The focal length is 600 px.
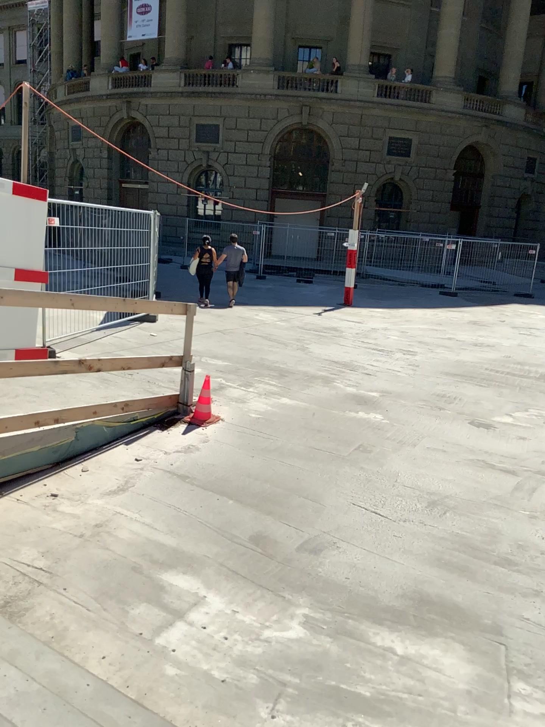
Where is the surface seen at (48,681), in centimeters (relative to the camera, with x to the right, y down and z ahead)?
(-94, 134, 253)

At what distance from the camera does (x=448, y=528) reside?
4.32m

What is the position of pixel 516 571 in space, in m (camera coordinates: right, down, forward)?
(1.54, 1.33, 3.83)

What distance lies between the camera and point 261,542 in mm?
3996

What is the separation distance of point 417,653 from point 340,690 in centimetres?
51

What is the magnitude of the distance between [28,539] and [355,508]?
2285 mm

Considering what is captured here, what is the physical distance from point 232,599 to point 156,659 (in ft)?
2.00

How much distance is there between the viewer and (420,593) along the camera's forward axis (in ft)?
11.7

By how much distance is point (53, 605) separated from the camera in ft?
10.7

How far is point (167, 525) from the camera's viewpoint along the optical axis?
4.12 meters

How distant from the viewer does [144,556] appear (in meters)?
3.77

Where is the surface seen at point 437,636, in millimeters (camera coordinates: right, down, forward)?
(872, 1465, 3223)

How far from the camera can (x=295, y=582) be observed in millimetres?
3613

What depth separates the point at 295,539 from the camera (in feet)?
13.3

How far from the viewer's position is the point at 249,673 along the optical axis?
9.42 feet
